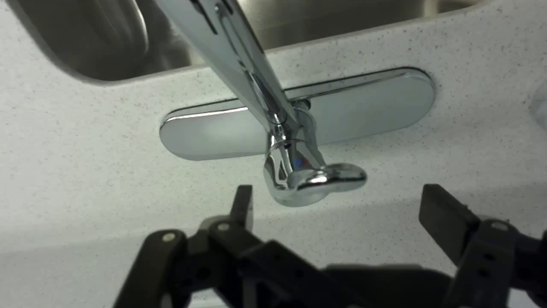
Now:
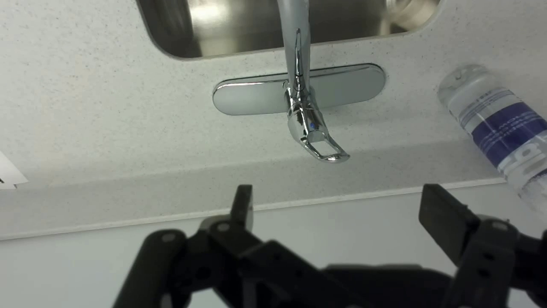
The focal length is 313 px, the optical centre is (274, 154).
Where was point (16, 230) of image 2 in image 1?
out of view
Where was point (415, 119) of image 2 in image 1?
[490, 150]
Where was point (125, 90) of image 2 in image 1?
[37, 133]
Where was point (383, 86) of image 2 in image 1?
[432, 103]
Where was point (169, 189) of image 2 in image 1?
[125, 263]
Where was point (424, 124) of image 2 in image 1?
[507, 157]
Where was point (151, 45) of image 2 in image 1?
[50, 67]
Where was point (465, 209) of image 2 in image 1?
on the gripper
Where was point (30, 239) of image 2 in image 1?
out of view
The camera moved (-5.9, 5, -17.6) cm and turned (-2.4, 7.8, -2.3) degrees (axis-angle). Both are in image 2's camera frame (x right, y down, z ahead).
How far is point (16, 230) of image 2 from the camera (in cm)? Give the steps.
Same point in image 1: out of view, so can't triangulate
Depth: about 50.6 cm
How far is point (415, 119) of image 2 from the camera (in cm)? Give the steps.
Same point in image 1: (490, 150)
Lens distortion: small
With the camera's turn undone = (490, 150) rotated by (2.4, -7.8, 2.3) degrees = (433, 145)
Parallax in y = 145 - 119 = 26 px
Pixels from centre = 145 - 154 = -9 px
Depth = (focal length * move down - pixels from centre * move ahead) / parallax = (313 * 5 - (-9) * (-17.6)) / 26 = (1565 - 158.4) / 26 = 1406.6 / 26 = 54.1 cm
